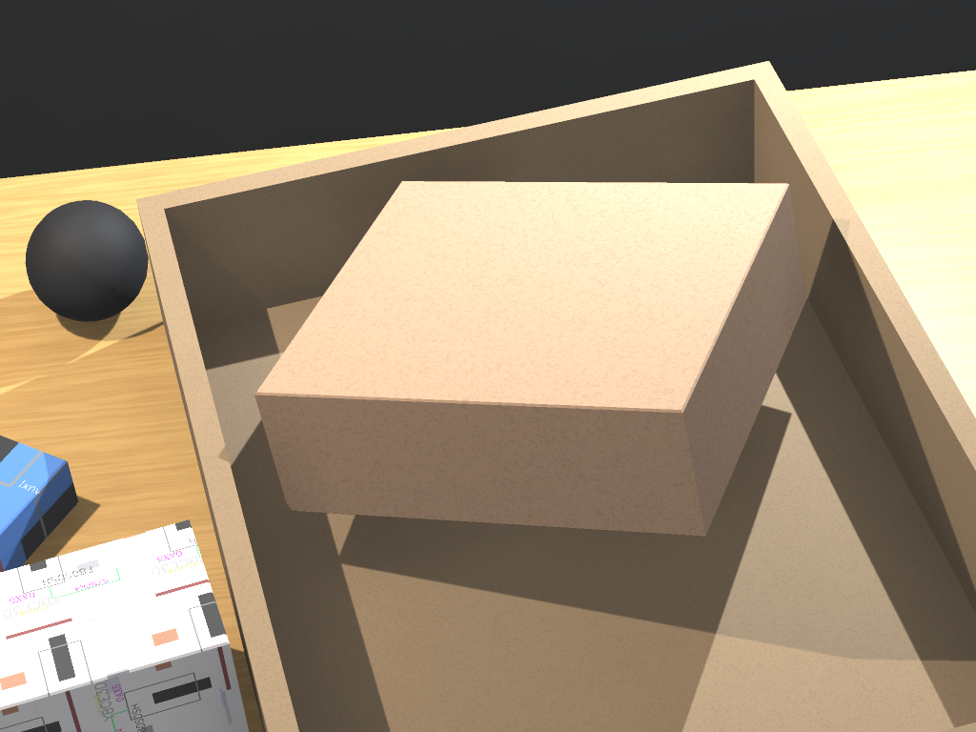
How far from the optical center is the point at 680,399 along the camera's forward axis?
3.125 ft

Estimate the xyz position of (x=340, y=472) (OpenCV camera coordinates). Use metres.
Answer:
(-0.060, 0.043, 1.024)

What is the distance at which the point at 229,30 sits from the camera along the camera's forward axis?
1513mm

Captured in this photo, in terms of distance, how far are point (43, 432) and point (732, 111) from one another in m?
0.35

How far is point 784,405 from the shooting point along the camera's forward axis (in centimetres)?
111.2

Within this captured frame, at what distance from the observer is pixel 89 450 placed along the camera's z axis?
1.13 m

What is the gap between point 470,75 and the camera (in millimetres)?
1552

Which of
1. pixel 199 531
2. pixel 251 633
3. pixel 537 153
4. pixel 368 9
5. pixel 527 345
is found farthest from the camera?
pixel 368 9

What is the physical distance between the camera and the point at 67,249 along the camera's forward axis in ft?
3.77

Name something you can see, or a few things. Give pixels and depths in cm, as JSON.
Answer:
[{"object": "ball", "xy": [87, 260], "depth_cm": 115.0}]

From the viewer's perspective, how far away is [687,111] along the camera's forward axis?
3.831 ft

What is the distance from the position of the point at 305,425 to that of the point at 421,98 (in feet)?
1.90

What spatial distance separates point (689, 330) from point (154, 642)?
0.789 ft

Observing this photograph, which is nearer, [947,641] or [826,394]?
[947,641]

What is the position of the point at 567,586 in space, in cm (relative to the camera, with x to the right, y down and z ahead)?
(3.3, 9.2, 104.5)

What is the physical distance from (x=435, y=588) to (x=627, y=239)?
0.548 feet

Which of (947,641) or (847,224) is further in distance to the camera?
(847,224)

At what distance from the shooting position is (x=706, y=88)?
3.815 ft
